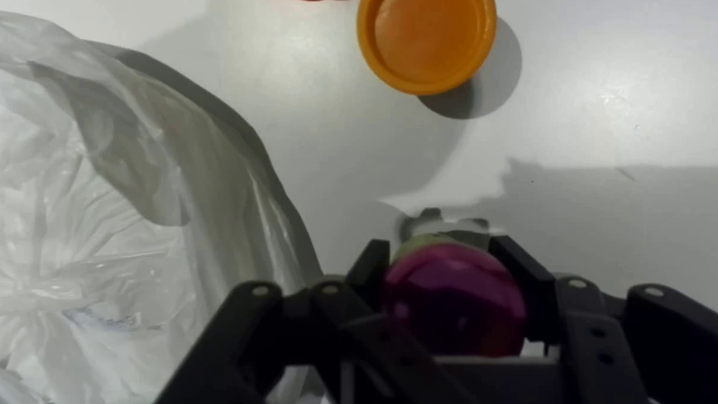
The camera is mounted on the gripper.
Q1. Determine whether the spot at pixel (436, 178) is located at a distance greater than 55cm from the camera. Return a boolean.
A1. False

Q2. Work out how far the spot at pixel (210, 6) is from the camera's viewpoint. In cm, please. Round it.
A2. 23cm.

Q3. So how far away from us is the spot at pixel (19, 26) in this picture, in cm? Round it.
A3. 20cm.

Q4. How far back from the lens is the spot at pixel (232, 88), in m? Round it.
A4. 0.24m.

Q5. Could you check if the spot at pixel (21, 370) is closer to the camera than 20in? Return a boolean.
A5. True

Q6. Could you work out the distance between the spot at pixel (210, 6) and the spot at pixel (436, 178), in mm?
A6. 150mm.

